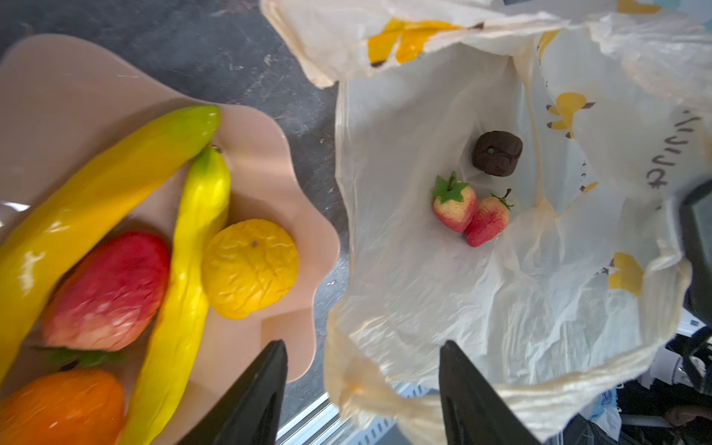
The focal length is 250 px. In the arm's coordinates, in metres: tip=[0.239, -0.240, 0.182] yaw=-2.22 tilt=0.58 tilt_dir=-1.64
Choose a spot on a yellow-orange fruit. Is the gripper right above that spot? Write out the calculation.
Yellow-orange fruit: pixel (250, 267)
Where the gripper would land: (292, 271)
Error right in the image ~ -0.027 m
Error up in the image ~ 0.008 m
Image right, in the arm's axes = (cos(yaw), sin(yaw)) = (cos(-2.22), sin(-2.22)) = (-0.605, -0.797)
Image up, in the arm's axes = (-sin(yaw), cos(yaw)) = (0.797, -0.605)
Move = error right * image right + error up * image up = -0.027 * (-0.605, -0.797) + 0.008 * (0.797, -0.605) = (0.023, 0.017) m
New position = tip + move = (0.239, -0.240) + (0.023, 0.017) = (0.262, -0.223) m
Distance to move = sqrt(0.023**2 + 0.017**2) = 0.029 m
Lined up (within 0.02 m)? 0.029 >= 0.02, so no
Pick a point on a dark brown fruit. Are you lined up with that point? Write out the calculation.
Dark brown fruit: pixel (497, 152)
Where the gripper would land: (292, 271)
Error right in the image ~ 0.286 m
Error up in the image ~ 0.091 m
Image right, in the arm's axes = (cos(yaw), sin(yaw)) = (cos(-2.22), sin(-2.22)) = (-0.605, -0.797)
Image up, in the arm's axes = (-sin(yaw), cos(yaw)) = (0.797, -0.605)
Move = error right * image right + error up * image up = 0.286 * (-0.605, -0.797) + 0.091 * (0.797, -0.605) = (-0.101, -0.283) m
New position = tip + move = (0.239, -0.240) + (-0.101, -0.283) = (0.138, -0.523) m
Distance to move = sqrt((-0.101)**2 + (-0.283)**2) = 0.300 m
Lined up (within 0.02 m)? 0.300 >= 0.02, so no
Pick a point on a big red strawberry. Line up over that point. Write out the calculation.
Big red strawberry: pixel (108, 289)
Where the gripper would land: (292, 271)
Error right in the image ~ -0.107 m
Error up in the image ~ -0.002 m
Image right, in the arm's axes = (cos(yaw), sin(yaw)) = (cos(-2.22), sin(-2.22)) = (-0.605, -0.797)
Image up, in the arm's axes = (-sin(yaw), cos(yaw)) = (0.797, -0.605)
Move = error right * image right + error up * image up = -0.107 * (-0.605, -0.797) + (-0.002) * (0.797, -0.605) = (0.063, 0.086) m
New position = tip + move = (0.239, -0.240) + (0.063, 0.086) = (0.302, -0.154) m
Distance to move = sqrt(0.063**2 + 0.086**2) = 0.107 m
Lined up before moving (within 0.02 m)? 0.107 >= 0.02, so no
